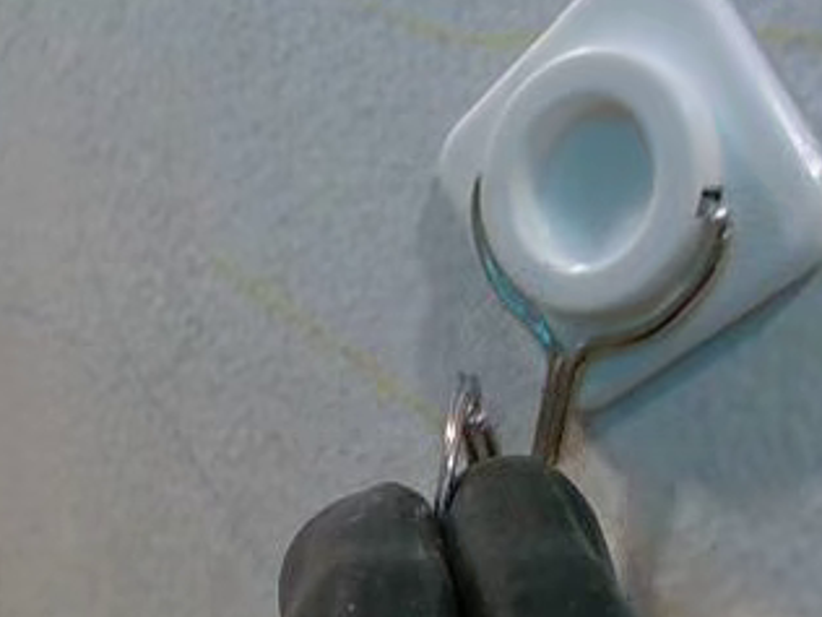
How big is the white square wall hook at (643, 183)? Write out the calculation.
True size ≈ 3.9 cm
Edge pixels: (547, 32), (730, 320)
Apparent size = √((730 - 547)² + (320 - 32)²) = 341 px
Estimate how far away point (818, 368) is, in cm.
10.7
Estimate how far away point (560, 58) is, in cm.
11.5
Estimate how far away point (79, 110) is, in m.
0.201
